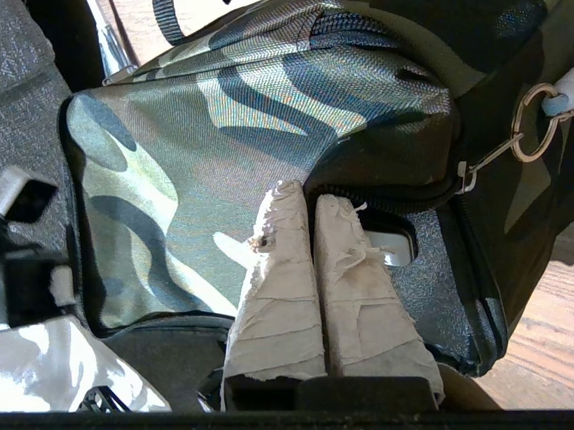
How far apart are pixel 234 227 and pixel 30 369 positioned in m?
0.71

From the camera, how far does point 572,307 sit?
33.6 cm

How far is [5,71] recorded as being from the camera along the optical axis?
0.53 metres

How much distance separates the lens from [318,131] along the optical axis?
15.1 centimetres

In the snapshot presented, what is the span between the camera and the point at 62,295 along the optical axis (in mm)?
296

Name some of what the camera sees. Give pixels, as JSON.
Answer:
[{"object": "metal ring", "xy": [533, 122]}]

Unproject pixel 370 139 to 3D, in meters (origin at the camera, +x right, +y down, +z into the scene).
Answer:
(0.029, -0.026, 0.134)

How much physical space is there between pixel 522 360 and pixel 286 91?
1.358ft

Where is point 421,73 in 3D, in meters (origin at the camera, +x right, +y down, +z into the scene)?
(0.044, -0.046, 0.127)

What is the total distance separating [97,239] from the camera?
0.897 ft

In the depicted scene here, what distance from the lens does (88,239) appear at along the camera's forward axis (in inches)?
10.88

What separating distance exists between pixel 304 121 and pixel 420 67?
0.05 m

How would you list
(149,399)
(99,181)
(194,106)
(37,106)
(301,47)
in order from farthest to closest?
(149,399), (37,106), (99,181), (194,106), (301,47)

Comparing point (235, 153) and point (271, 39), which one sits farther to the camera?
point (235, 153)

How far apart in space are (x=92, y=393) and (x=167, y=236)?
25.22 inches

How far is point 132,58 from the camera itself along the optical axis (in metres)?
0.61

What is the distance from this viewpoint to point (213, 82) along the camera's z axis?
0.17 m

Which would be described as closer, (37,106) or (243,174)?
(243,174)
